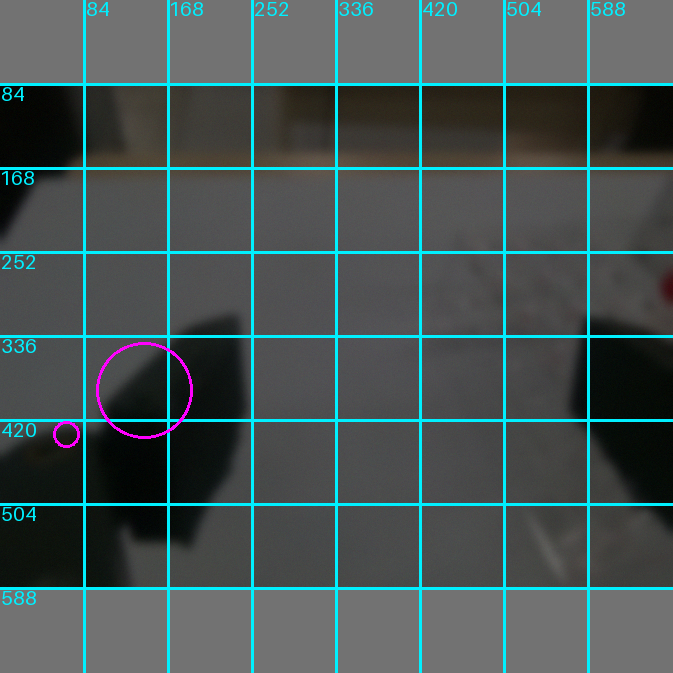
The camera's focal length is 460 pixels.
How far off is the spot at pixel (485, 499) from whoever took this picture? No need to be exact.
20 cm or so.
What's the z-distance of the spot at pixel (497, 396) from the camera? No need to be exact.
Approximately 25 cm.
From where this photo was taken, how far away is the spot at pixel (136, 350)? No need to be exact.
I'd estimate 26 cm.
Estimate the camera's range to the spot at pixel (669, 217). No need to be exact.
Looks like 33 cm.
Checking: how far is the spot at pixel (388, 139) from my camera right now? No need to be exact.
The camera is 212 cm from the spot at pixel (388, 139).
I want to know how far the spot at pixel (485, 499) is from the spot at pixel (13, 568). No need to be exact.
They're about 19 cm apart.
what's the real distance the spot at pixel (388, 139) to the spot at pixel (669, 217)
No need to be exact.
About 197 cm.
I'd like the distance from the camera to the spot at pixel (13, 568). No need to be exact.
The spot at pixel (13, 568) sits about 5 cm away.
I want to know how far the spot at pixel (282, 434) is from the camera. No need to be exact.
Depth: 22 cm.
